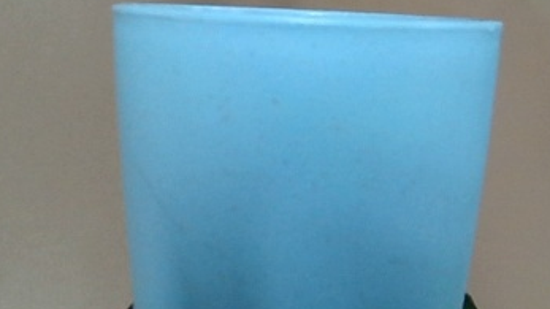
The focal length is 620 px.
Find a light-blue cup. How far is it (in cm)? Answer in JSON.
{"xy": [305, 148], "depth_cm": 9.3}
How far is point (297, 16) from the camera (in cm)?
8.8
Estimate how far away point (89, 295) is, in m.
0.42
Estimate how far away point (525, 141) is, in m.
0.58
